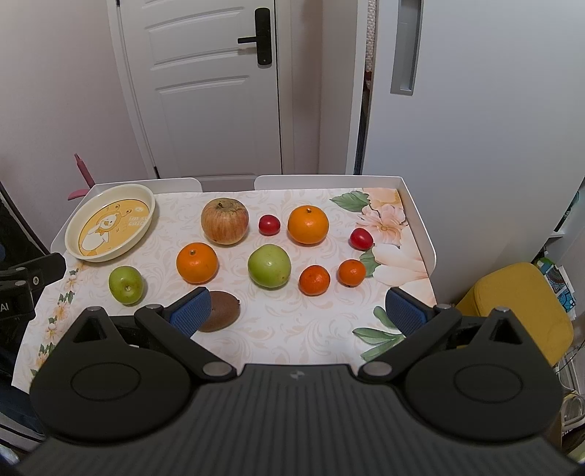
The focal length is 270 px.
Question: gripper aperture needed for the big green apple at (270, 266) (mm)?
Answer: About 55 mm

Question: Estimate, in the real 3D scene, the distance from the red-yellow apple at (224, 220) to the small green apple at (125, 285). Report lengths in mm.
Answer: About 167 mm

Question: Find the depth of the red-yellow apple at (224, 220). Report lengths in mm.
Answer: About 371 mm

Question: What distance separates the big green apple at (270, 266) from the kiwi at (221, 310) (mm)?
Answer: About 80 mm

